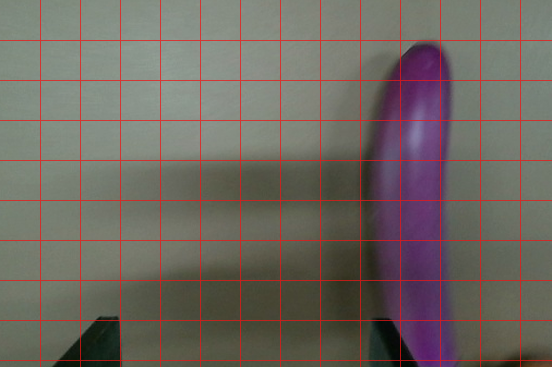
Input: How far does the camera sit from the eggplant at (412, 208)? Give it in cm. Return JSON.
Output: {"value_cm": 22.2}
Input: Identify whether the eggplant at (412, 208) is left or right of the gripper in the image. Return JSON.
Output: {"value": "right"}
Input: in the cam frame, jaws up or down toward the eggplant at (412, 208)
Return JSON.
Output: {"value": "up"}
